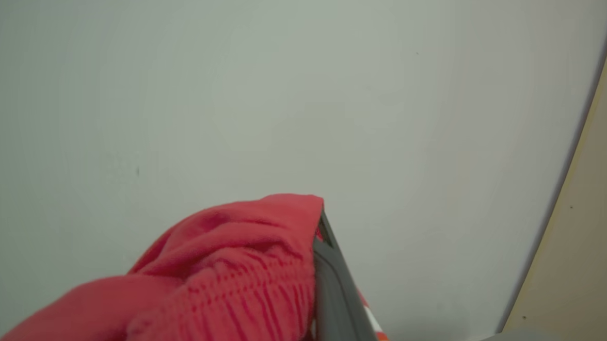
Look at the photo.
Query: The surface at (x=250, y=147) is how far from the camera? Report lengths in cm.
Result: 42.8 centimetres
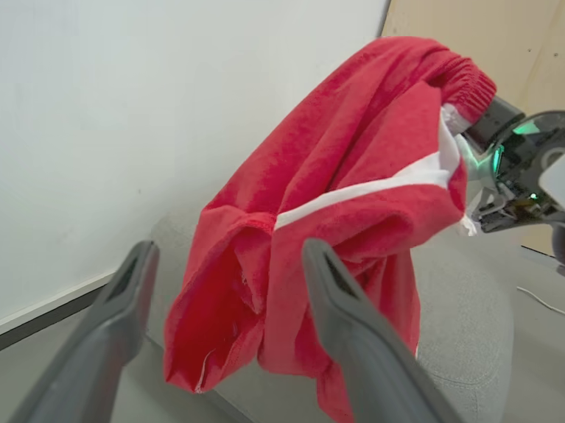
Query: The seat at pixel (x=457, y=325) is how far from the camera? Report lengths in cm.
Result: 49.2 centimetres
